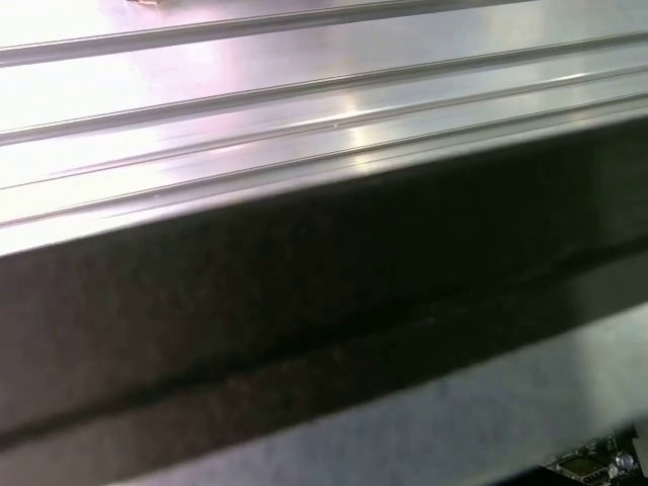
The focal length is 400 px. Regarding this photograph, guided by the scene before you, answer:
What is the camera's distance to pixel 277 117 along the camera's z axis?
0.197m

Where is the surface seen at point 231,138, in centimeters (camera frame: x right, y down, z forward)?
(-4.4, -5.3, 19.3)

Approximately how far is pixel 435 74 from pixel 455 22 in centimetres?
3.4

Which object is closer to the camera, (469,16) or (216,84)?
(216,84)

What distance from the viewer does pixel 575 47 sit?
0.231 metres

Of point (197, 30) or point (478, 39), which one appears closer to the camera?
point (197, 30)

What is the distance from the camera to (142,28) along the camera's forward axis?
0.632 ft

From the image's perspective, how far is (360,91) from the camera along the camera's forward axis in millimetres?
205

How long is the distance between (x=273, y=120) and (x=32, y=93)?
0.108 meters

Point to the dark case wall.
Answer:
[305, 305]

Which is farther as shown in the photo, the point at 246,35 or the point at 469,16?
the point at 469,16

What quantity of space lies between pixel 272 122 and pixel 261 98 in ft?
0.041

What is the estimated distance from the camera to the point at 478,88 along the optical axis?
0.218 metres

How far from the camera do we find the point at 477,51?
21.9cm

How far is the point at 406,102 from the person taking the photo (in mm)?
210

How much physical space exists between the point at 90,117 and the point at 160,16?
6.3 centimetres

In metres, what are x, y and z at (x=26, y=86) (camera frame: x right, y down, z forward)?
(-0.132, -0.072, 0.177)

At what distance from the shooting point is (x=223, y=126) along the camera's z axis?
19.2 cm
